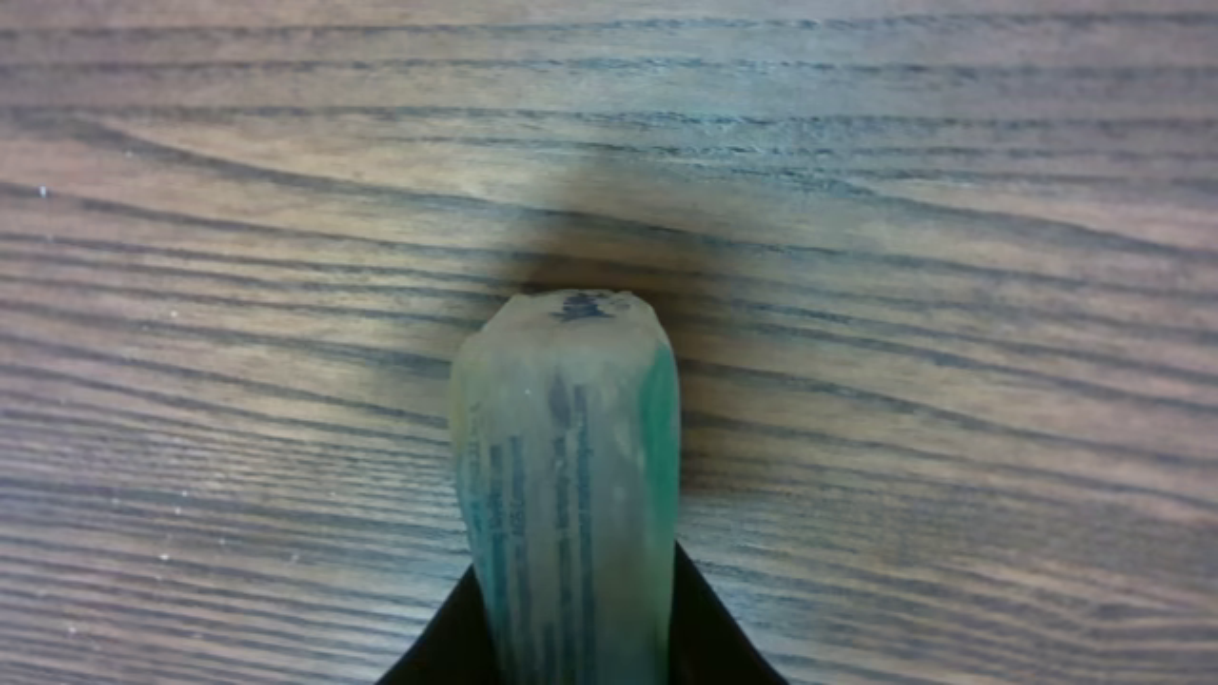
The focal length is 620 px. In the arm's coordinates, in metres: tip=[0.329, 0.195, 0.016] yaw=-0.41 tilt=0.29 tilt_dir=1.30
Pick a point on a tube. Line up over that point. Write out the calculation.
Tube: pixel (566, 476)
Going straight down, the gripper lands at: (601, 565)
Error right in the image: about -0.002 m
Error up in the image: about 0.023 m
Image right, in the arm's axes = (cos(yaw), sin(yaw)) = (cos(-0.41), sin(-0.41)) = (0.917, -0.399)
Image up, in the arm's axes = (-sin(yaw), cos(yaw)) = (0.399, 0.917)
Move = error right * image right + error up * image up = -0.002 * (0.917, -0.399) + 0.023 * (0.399, 0.917) = (0.007, 0.022) m
Goal = tip + move = (0.329, 0.195) + (0.007, 0.022) = (0.336, 0.217) m
Length of the move = sqrt(0.007^2 + 0.022^2) = 0.023 m
Lined up to begin with (within 0.02 m)? 0.023 >= 0.02, so no
